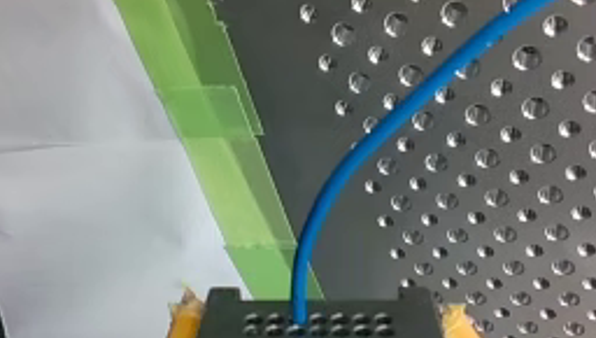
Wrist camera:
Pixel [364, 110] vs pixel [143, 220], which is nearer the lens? pixel [364, 110]
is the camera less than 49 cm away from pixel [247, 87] yes
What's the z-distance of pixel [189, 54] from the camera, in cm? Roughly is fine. 28
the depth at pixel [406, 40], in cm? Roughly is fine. 25
